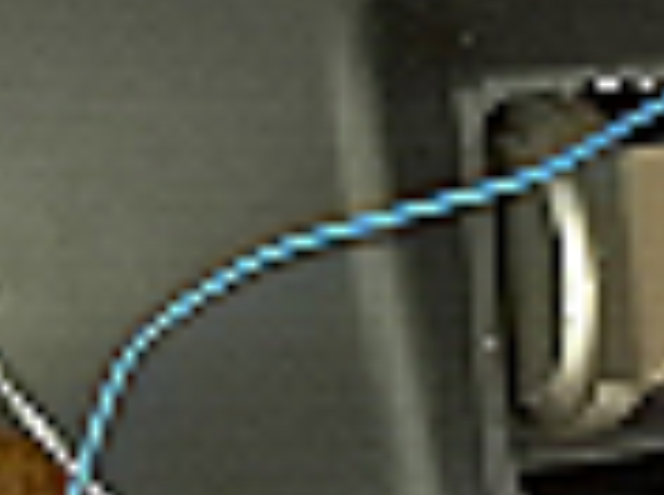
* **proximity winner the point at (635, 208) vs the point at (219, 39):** the point at (635, 208)
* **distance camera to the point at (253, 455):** 15.2in
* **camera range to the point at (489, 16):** 17.3in
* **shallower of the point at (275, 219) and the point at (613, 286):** the point at (613, 286)
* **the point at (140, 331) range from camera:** 15.0in
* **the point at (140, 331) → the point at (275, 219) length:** 2.6in
